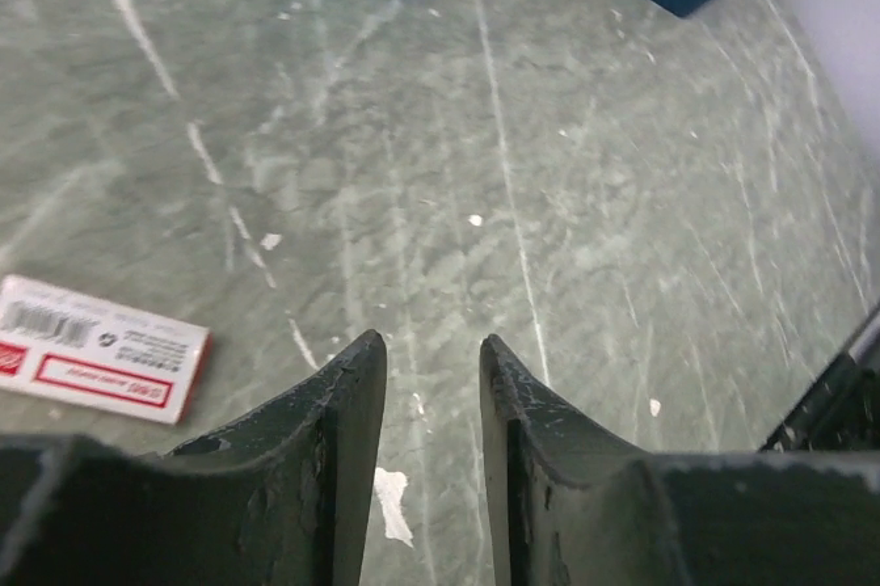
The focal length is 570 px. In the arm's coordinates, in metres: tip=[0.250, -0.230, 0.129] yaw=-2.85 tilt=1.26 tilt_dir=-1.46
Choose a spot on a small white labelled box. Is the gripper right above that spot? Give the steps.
Small white labelled box: at (68, 346)
Where the gripper would land: (312, 389)
Error right in the image ≈ -0.092 m
Error up in the image ≈ 0.007 m
Image right, in the arm's axes = (cos(yaw), sin(yaw)) = (cos(-2.85), sin(-2.85)) = (-0.958, -0.287)
Image up, in the arm's axes = (-sin(yaw), cos(yaw)) = (0.287, -0.958)
Move = error right × image right + error up × image up = -0.092 × (-0.958, -0.287) + 0.007 × (0.287, -0.958) = (0.090, 0.020) m
Goal = tip + move = (0.250, -0.230) + (0.090, 0.020) = (0.340, -0.210) m
Length of the move = √(0.090² + 0.020²) = 0.092 m
Lined up (within 0.02 m)? 0.092 ≥ 0.02, so no
